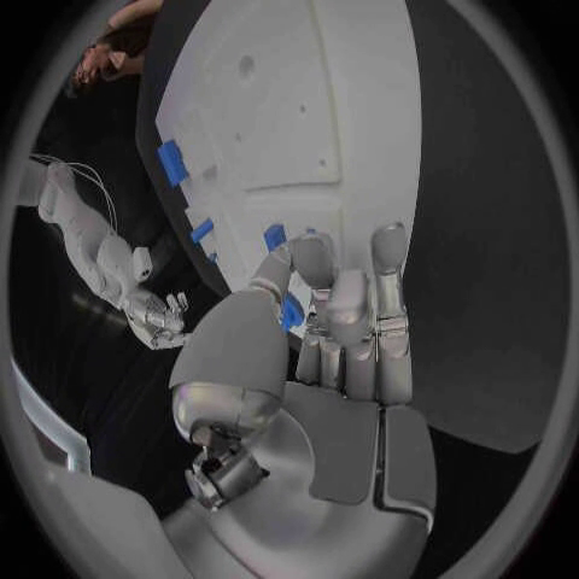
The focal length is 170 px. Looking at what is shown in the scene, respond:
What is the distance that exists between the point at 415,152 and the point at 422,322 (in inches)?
4.76

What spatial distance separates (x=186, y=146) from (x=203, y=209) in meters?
0.092

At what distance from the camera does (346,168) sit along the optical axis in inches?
3.77

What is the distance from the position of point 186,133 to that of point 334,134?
0.666 ft

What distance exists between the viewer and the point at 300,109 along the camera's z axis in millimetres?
82

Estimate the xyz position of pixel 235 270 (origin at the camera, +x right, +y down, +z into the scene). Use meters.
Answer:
(-0.109, -0.030, 0.306)

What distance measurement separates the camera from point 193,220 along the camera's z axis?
0.290 meters

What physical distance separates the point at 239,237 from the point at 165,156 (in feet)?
0.543

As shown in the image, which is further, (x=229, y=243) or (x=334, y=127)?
(x=229, y=243)

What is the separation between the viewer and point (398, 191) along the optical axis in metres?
0.083

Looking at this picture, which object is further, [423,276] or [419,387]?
[419,387]

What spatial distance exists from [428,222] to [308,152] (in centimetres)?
9.0

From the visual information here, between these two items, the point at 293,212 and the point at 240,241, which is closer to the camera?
the point at 293,212

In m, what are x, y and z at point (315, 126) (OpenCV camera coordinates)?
(0.015, -0.085, 0.084)

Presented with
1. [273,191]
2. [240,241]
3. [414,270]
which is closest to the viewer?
[414,270]

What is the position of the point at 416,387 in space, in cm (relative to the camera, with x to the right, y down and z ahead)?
(18.9, 11.9, 18.6)

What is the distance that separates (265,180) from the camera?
134mm

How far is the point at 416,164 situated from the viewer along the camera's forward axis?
66mm

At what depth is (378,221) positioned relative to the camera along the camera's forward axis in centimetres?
10.3

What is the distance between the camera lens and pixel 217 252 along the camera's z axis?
296 mm

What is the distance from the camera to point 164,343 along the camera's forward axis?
0.279 meters

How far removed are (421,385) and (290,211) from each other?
25.2cm

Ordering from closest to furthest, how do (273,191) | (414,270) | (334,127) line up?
(334,127) < (414,270) < (273,191)
